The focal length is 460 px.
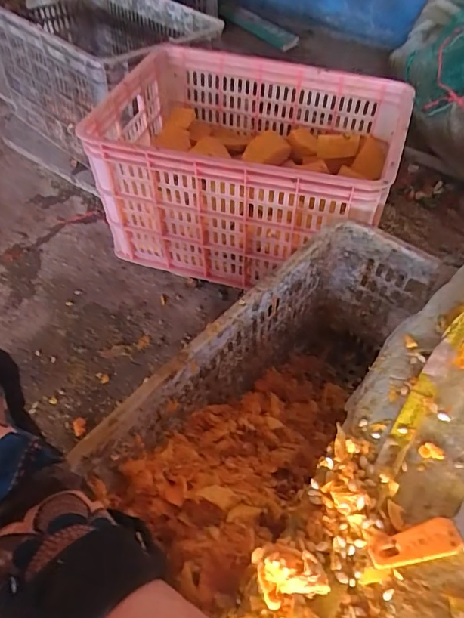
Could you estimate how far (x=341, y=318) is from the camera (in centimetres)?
81.3

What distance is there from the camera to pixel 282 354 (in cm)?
79.4

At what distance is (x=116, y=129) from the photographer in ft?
2.776

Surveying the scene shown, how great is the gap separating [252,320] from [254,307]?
2.5cm

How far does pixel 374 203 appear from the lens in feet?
2.231

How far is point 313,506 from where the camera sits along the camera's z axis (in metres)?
0.417

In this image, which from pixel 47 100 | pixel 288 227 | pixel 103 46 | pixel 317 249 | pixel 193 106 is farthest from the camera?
pixel 103 46

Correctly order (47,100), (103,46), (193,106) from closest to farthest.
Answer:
(193,106) → (47,100) → (103,46)

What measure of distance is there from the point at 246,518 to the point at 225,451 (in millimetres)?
122

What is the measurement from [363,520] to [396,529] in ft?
0.092

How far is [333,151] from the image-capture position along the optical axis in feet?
2.861

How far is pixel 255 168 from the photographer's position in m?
0.680

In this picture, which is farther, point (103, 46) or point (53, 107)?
point (103, 46)

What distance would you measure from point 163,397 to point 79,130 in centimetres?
46.1

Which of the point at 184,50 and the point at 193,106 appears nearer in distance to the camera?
the point at 184,50

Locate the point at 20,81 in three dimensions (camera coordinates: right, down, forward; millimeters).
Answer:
(-532, -570, 1157)

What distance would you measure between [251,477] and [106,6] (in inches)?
49.80

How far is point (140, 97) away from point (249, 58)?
0.223m

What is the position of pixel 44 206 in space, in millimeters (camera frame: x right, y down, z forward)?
(-469, -256, 1152)

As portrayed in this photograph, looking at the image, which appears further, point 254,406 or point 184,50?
point 184,50

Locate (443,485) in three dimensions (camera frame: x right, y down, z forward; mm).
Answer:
(193, 161, 422)

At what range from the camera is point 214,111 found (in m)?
0.995

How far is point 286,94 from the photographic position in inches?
34.77
